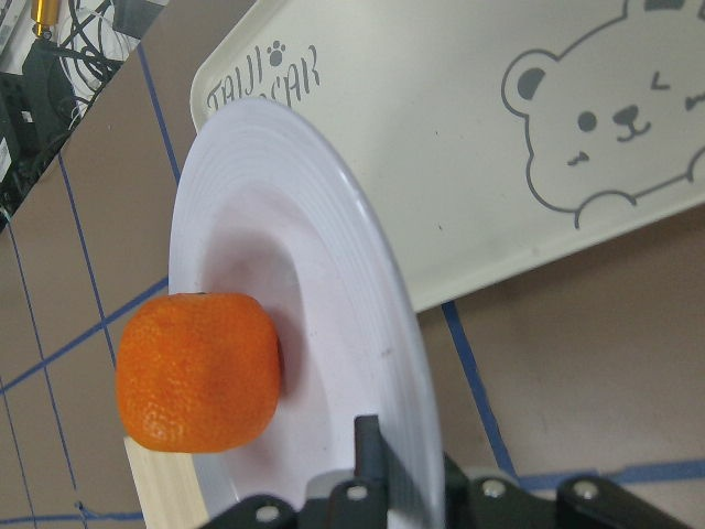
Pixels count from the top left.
The distance between the lens and the plate located at (320, 331) is 203 mm.
From where the picture was taken, the tray located at (495, 132) is about 299 mm away.
The camera depth at point (611, 268) is 269 mm.
The distance from the camera to point (88, 422) minus the distance to point (229, 409) comes out to 500 mm.
Along the camera's viewing axis, point (334, 125) is 375 mm out.
Point (56, 211) and point (389, 484) differ in depth, and the closer of them is point (389, 484).
As the crow flies, the tray located at (495, 132) to the plate located at (320, 331) is 171 mm.
